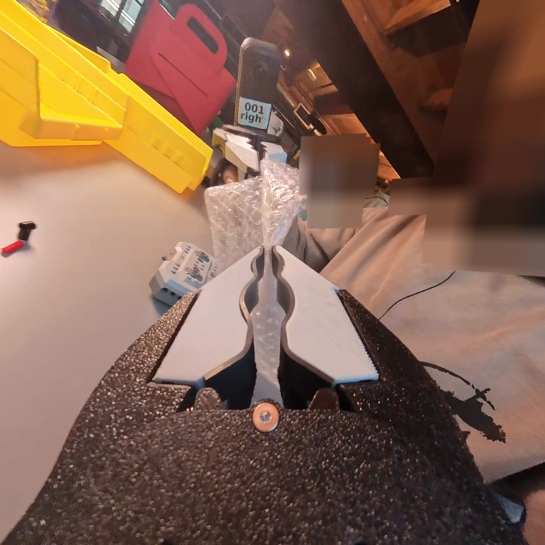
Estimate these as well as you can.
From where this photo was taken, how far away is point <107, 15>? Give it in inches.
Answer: 122.8in
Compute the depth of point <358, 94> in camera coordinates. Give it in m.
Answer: 3.737m
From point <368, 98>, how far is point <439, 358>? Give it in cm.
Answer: 478.3cm
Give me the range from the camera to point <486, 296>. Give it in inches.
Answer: 10.5in
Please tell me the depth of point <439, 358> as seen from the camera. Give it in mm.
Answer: 259mm
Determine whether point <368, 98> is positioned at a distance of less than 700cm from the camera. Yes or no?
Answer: Yes
